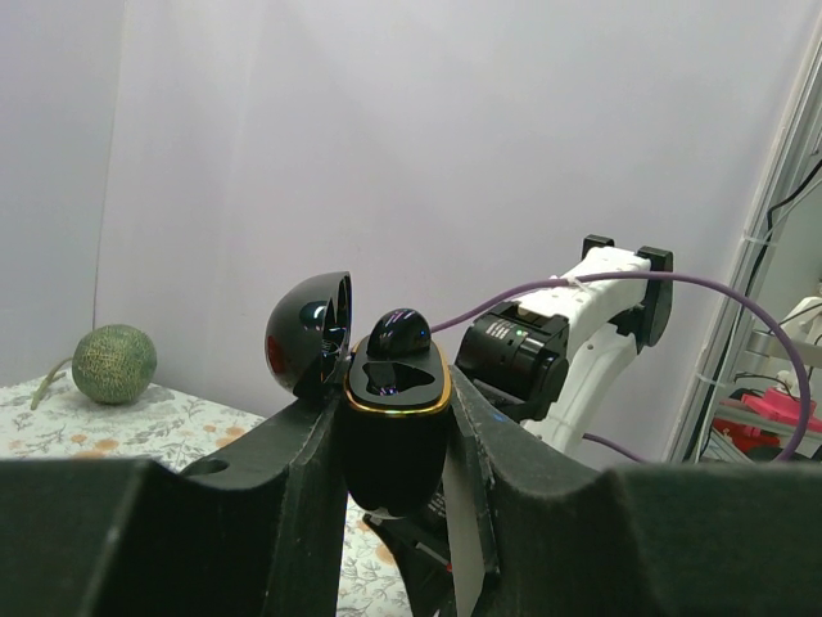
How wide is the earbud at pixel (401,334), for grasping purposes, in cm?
about 1.6 centimetres
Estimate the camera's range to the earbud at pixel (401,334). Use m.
about 0.129 metres
